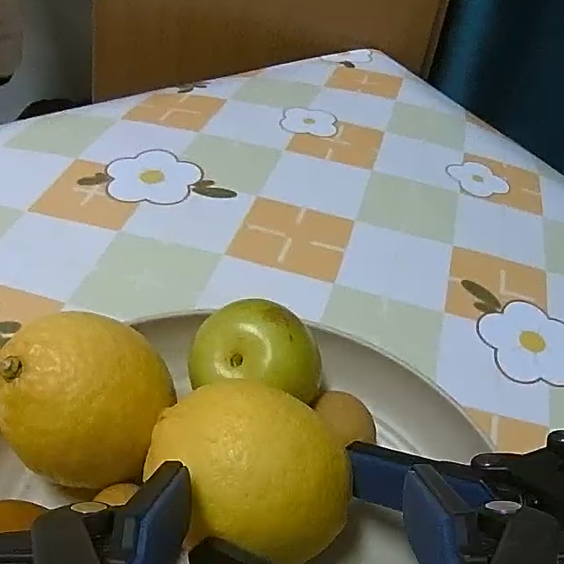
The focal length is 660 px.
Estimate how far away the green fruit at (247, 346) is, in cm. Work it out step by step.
Actual span ≈ 4.4 cm
Edge pixels: (193, 338), (321, 357)
Span in the image = √((321 − 193)² + (357 − 338)²) = 129 px
Distance from the camera = focal length × actual span ÷ span in the image = 660 × 4.4 ÷ 129 = 22.5 cm
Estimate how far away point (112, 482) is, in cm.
19.2
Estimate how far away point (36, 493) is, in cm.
20.3
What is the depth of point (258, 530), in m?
0.16
